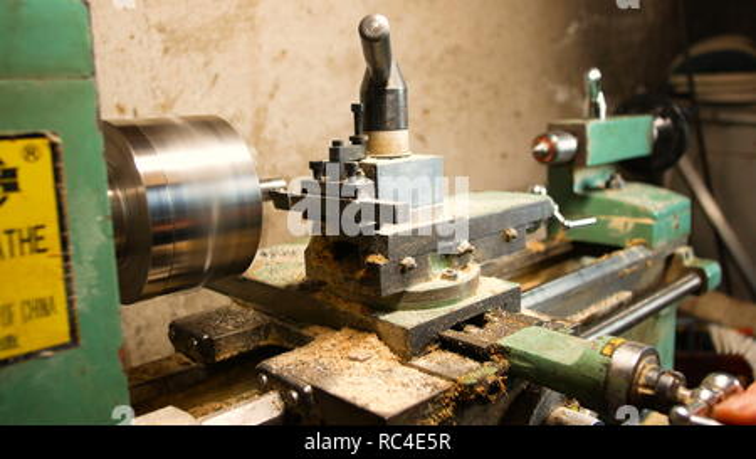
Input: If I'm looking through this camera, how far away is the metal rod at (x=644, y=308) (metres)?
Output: That's 0.85 metres.
